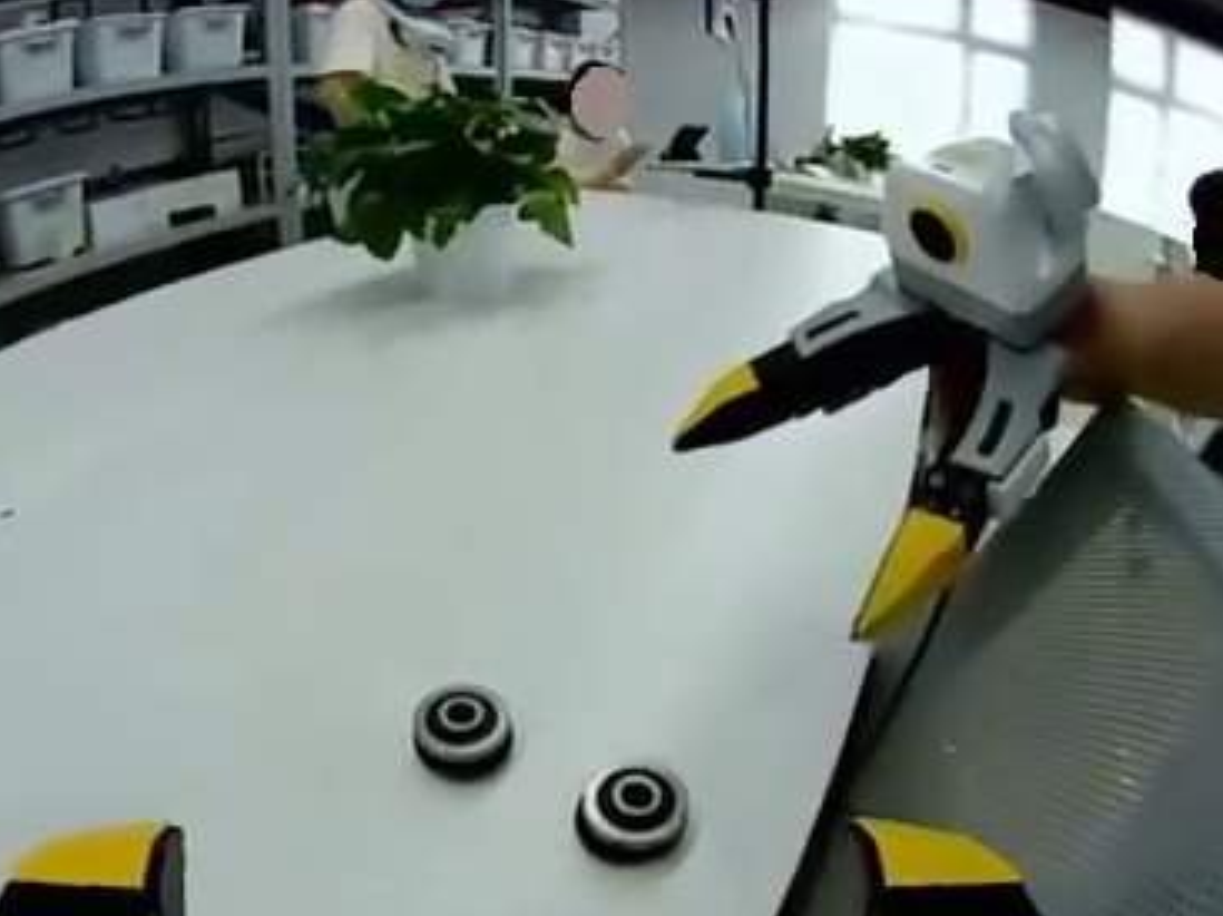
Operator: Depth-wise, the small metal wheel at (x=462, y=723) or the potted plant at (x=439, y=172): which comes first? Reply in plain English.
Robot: Between the potted plant at (x=439, y=172) and the small metal wheel at (x=462, y=723), the nearer to the camera turns out to be the small metal wheel.
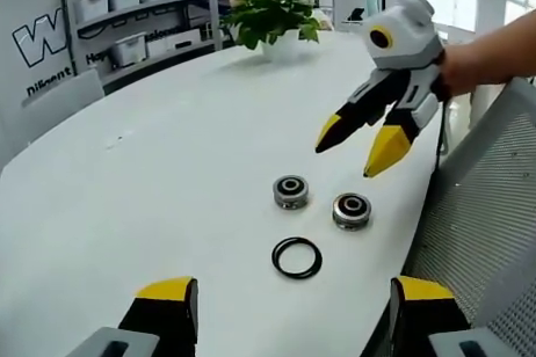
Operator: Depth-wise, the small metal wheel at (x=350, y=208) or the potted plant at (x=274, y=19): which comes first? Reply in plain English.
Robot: Between the potted plant at (x=274, y=19) and the small metal wheel at (x=350, y=208), the nearer to the camera turns out to be the small metal wheel.
